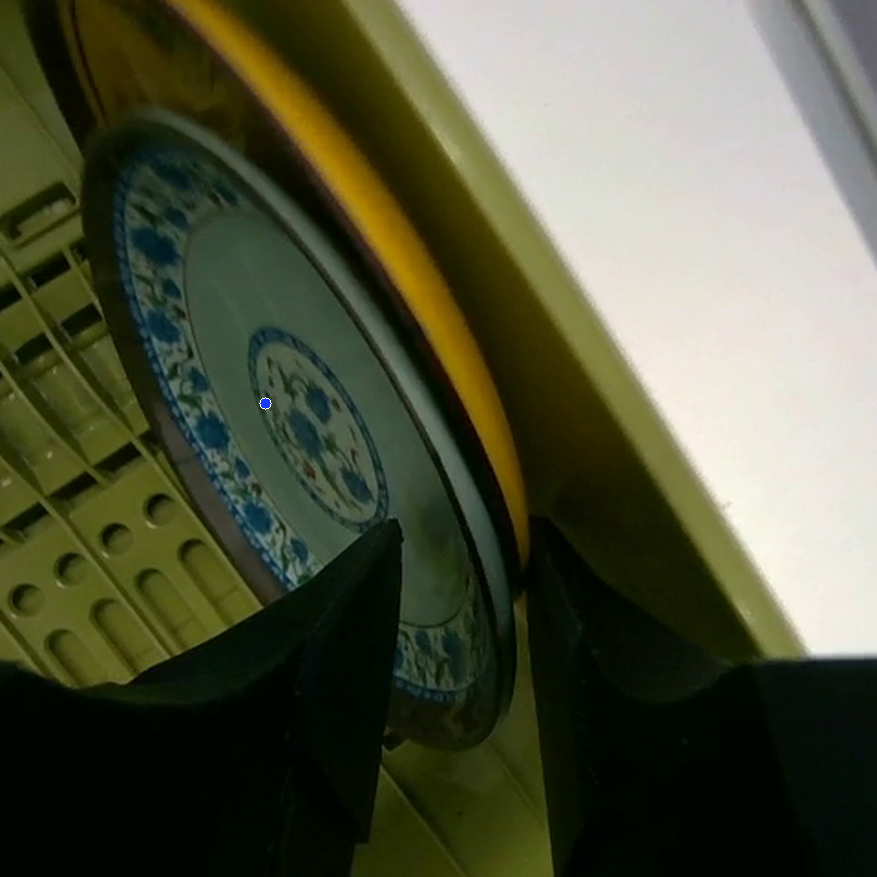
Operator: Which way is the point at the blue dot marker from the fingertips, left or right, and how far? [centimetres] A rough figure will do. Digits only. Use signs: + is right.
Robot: -5
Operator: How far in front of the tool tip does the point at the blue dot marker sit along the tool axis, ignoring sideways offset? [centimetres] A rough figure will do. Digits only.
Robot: 4
